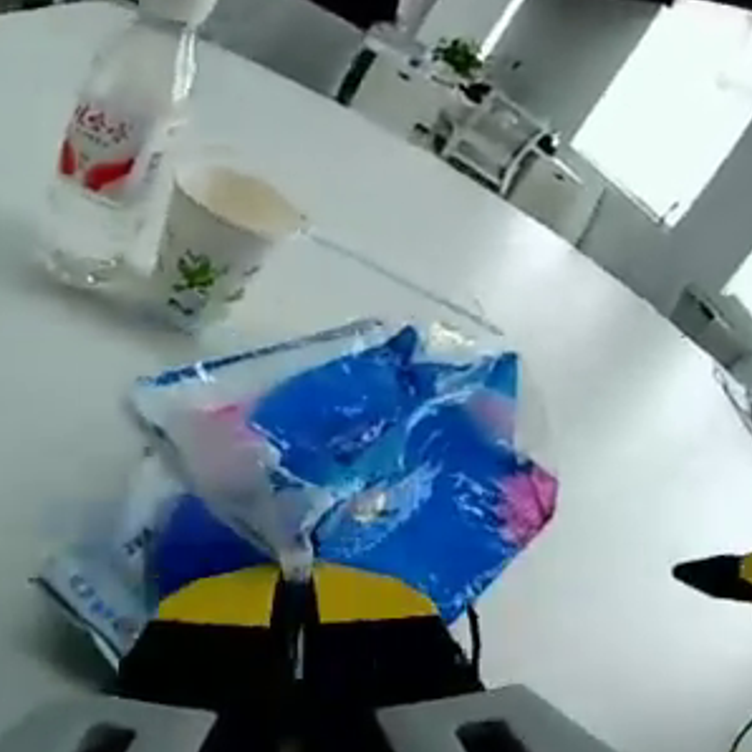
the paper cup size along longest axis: 0.090 metres.
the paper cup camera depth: 0.253 metres.
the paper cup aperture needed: 0.056 metres.
